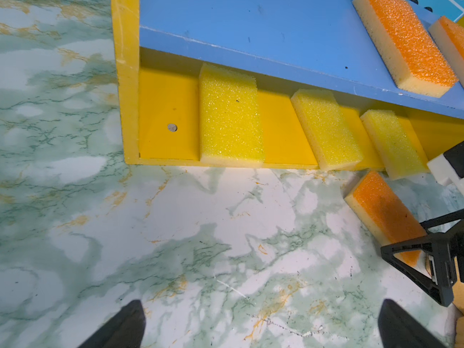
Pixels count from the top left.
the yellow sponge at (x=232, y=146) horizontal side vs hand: Left.
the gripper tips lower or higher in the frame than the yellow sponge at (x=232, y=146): Lower.
